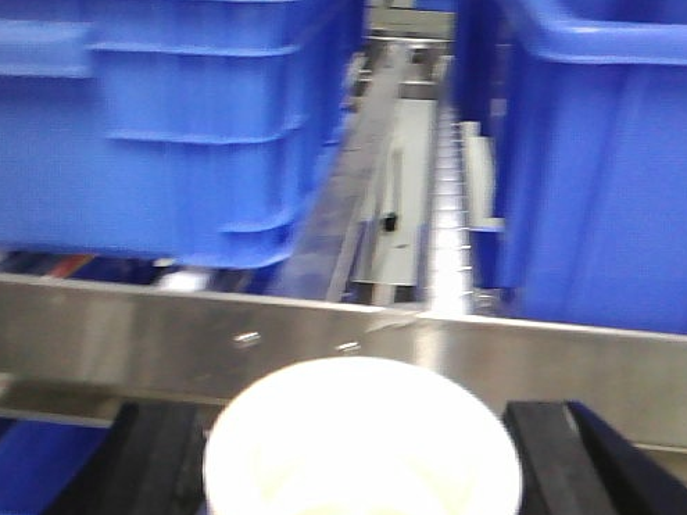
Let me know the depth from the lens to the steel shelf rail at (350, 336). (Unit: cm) 36.7
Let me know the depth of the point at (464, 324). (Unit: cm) 35.5
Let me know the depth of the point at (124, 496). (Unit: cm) 8.5
